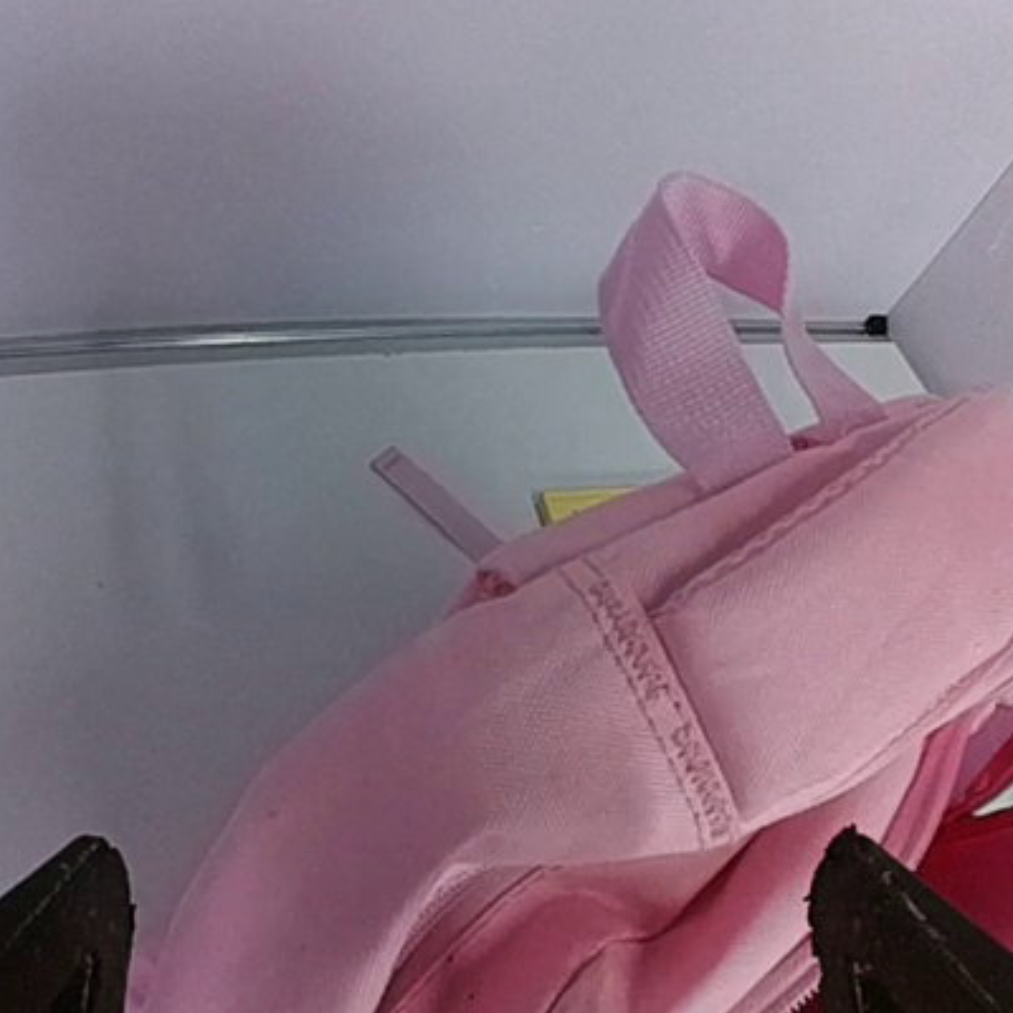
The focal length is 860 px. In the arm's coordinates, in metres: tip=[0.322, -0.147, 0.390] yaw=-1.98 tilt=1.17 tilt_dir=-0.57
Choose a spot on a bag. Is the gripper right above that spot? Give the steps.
Bag: pixel (535, 852)
Where the gripper would land: (421, 918)
Offset right in the image ≈ 0.014 m
Offset up in the image ≈ 0.010 m
Image right, in the arm's axes = (cos(yaw), sin(yaw)) = (cos(-1.98), sin(-1.98)) = (-0.398, -0.917)
Image up, in the arm's axes = (-sin(yaw), cos(yaw)) = (0.917, -0.398)
Move = offset right × image right + offset up × image up = 0.014 × (-0.398, -0.917) + 0.010 × (0.917, -0.398) = (0.004, -0.017) m
Goal = tip + move = (0.322, -0.147) + (0.004, -0.017) = (0.326, -0.164) m
Length of the move = √(0.004² + (-0.017)²) = 0.017 m
Lined up (within 0.02 m)? 0.017 < 0.02, so yes
